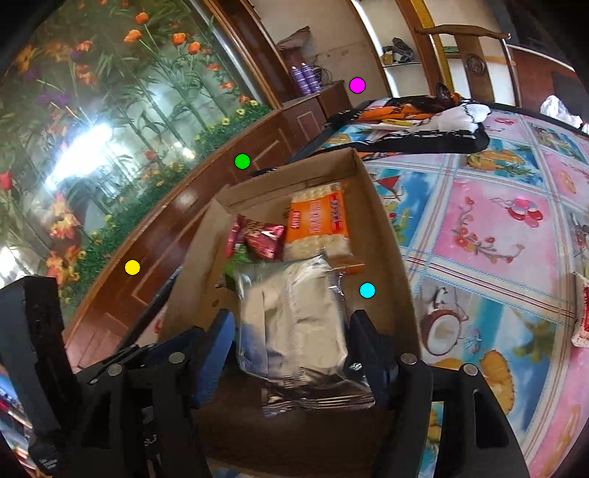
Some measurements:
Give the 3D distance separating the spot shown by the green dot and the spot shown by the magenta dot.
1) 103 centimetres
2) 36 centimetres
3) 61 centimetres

1

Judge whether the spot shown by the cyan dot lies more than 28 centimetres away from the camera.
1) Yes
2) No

2

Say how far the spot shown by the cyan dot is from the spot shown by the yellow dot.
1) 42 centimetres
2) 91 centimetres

2

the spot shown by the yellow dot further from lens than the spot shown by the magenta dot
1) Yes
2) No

2

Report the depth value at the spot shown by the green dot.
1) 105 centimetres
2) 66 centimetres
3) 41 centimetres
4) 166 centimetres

1

